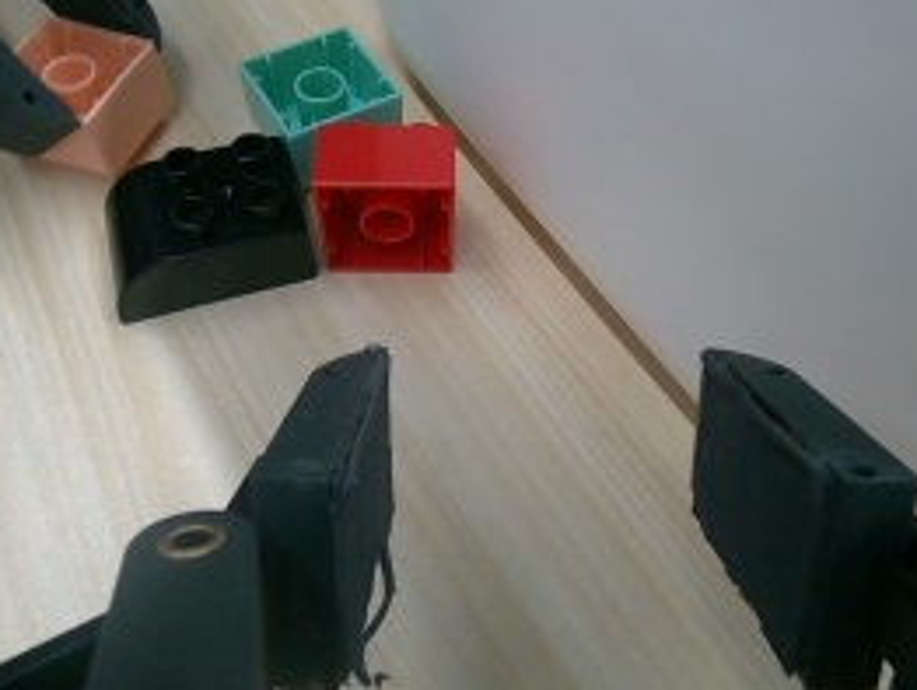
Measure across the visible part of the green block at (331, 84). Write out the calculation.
True span ≈ 3.5 cm
Edges: (266, 131), (372, 56)
Span in pixels = √((372 - 266)² + (131 - 56)²) = 130 px
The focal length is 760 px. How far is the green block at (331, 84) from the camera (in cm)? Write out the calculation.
Depth = focal length × true span / span in pixels = 760 × 3.5 / 130 = 20.5 cm
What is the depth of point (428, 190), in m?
0.167
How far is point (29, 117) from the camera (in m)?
0.175
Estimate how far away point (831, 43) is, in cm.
10.1
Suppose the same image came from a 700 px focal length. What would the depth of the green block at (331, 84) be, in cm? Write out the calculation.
Depth = focal length × true span / span in pixels = 700 × 3.5 / 130 = 18.8 cm
